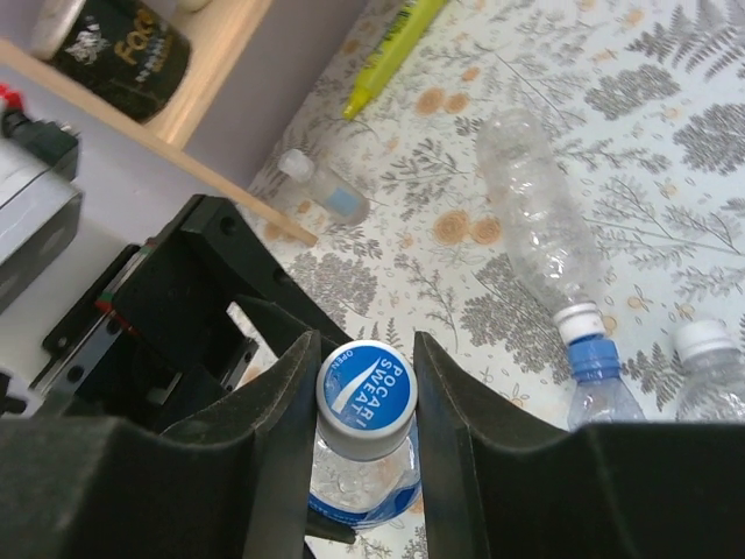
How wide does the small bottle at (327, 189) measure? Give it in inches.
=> around 1.4 in
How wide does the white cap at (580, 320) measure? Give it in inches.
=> around 1.1 in
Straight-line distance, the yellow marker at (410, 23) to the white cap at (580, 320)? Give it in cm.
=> around 44.9 cm
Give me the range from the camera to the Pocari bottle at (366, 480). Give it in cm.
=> around 15.6 cm
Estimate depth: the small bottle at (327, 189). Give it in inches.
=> around 19.5 in
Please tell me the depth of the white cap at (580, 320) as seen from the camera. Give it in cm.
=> around 32.1 cm
